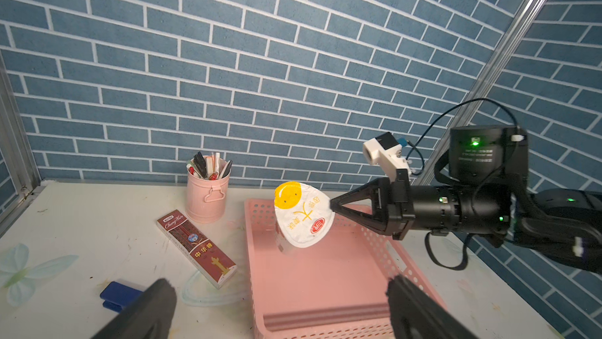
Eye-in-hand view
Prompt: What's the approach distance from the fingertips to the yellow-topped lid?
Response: 17.5 centimetres

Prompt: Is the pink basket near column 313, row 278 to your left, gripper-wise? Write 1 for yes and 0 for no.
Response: 0

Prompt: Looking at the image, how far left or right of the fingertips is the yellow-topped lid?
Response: Right: 3.0 centimetres

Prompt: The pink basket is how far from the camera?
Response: 46.0 centimetres

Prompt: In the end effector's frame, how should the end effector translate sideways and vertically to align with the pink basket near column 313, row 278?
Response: Right: 6.9 centimetres and down: 33.4 centimetres

